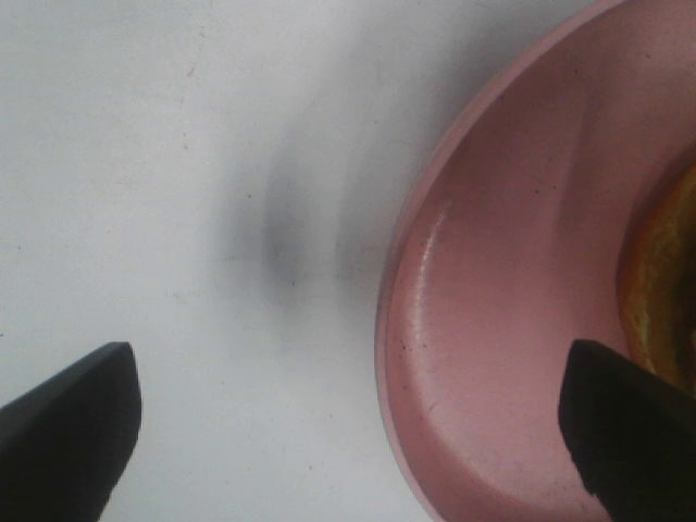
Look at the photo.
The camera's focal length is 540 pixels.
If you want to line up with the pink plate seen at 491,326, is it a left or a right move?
Right.
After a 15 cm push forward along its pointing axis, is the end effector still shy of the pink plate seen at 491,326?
No.
